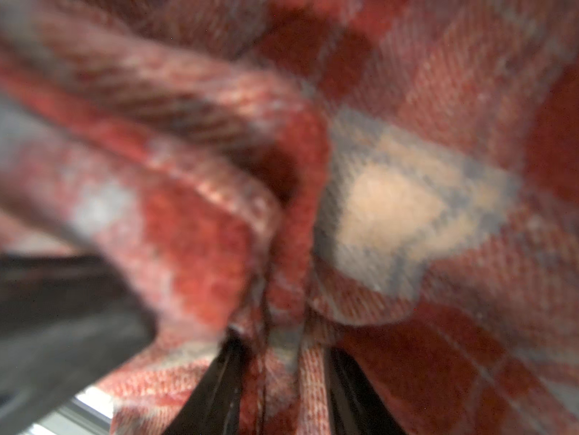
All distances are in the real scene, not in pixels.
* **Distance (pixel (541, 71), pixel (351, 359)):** 8.6 cm
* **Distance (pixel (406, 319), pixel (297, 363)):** 4.2 cm
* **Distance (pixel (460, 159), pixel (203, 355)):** 9.6 cm
